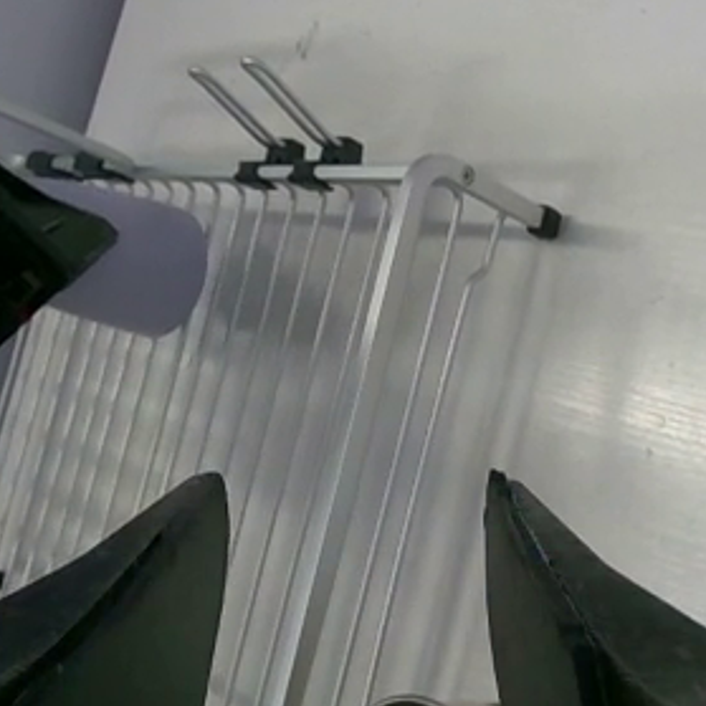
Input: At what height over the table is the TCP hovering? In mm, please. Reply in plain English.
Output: The tips are 271 millimeters up.
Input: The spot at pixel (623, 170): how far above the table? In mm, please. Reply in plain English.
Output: Its height is 0 millimeters.
